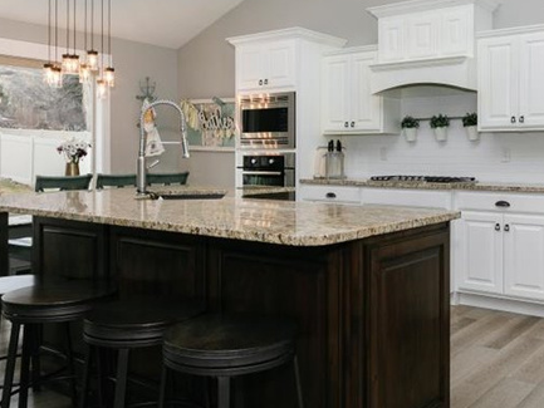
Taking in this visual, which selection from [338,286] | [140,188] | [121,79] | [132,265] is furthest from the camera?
[121,79]

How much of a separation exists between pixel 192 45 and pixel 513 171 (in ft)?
14.9

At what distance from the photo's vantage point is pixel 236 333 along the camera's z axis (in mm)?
1851

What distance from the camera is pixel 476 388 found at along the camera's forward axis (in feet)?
9.54

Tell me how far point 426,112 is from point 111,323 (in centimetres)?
387

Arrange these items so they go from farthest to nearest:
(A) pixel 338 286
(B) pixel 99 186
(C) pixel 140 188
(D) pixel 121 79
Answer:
1. (D) pixel 121 79
2. (B) pixel 99 186
3. (C) pixel 140 188
4. (A) pixel 338 286

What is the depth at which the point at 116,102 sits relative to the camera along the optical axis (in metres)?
7.19

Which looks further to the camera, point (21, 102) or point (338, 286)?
point (21, 102)

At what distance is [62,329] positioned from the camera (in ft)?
10.4

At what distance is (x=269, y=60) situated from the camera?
5804 millimetres

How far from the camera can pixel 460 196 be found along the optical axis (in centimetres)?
441

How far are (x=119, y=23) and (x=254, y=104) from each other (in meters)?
1.98

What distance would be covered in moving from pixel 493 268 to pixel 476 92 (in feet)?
4.72

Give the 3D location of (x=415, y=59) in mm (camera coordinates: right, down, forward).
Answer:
(1203, -1210, 4676)

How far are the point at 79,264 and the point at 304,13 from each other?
4.21 m

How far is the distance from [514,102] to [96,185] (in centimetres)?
384

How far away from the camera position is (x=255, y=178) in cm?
600

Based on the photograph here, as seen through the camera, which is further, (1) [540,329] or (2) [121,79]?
(2) [121,79]

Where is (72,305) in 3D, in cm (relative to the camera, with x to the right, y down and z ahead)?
(-71, 36, 238)

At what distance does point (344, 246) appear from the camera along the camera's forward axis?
75.3 inches

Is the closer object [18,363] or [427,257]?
[427,257]

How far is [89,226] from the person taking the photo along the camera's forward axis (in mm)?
2958

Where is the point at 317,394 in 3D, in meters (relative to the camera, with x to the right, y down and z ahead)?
(0.17, 0.64, 2.05)
